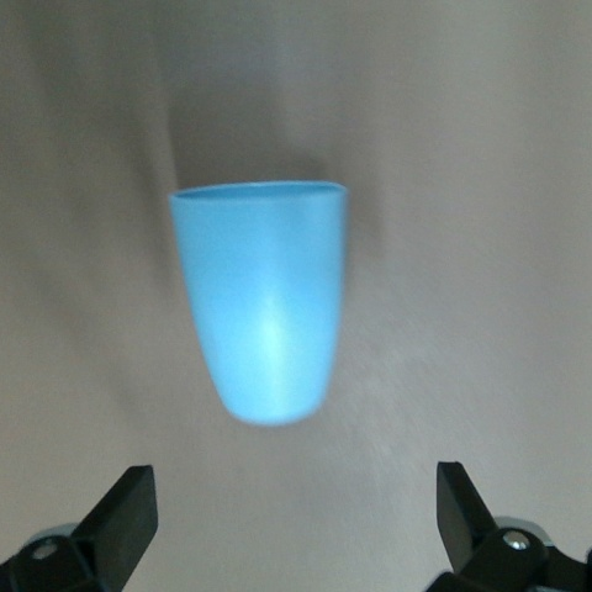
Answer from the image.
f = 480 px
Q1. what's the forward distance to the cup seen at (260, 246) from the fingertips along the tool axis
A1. 2.4 cm.

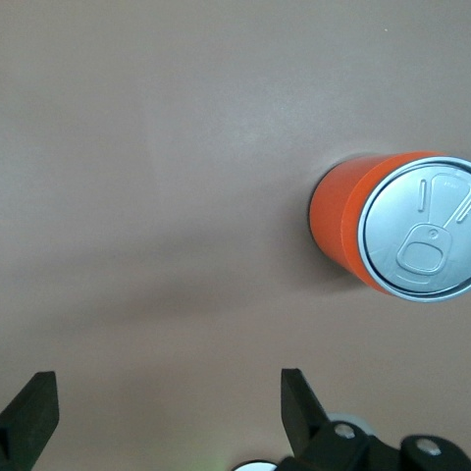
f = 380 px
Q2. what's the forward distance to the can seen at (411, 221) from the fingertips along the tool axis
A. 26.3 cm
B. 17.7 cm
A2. A

